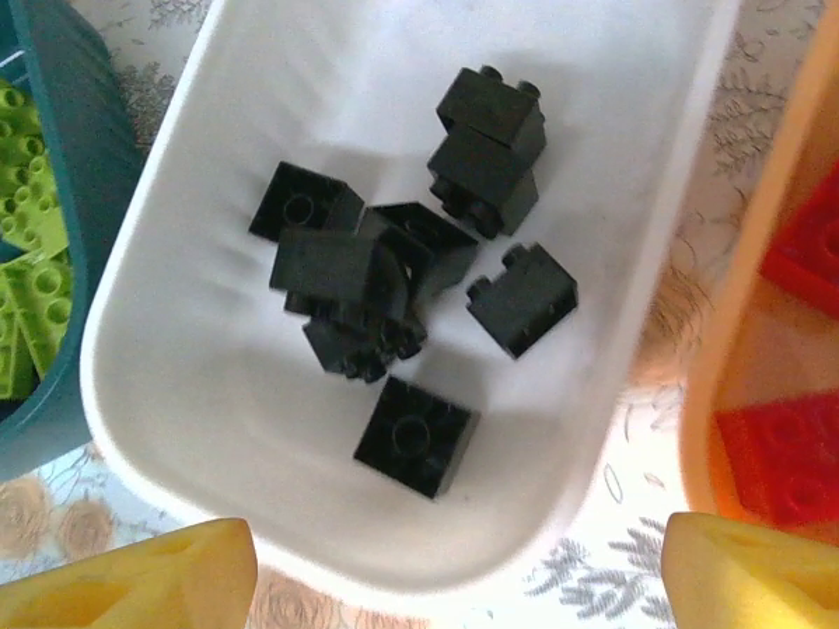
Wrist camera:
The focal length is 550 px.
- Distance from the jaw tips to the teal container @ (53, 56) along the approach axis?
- 17.3 centimeters
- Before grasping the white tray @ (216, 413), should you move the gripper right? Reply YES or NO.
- NO
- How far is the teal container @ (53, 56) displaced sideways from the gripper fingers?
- left by 15.8 centimeters
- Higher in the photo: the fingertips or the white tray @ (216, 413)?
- the white tray @ (216, 413)
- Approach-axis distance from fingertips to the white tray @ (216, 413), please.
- 10.6 centimeters
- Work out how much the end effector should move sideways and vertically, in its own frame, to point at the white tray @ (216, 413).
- left by 9.0 centimeters / down by 4.2 centimeters
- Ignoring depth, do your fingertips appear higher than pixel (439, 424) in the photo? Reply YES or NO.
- NO
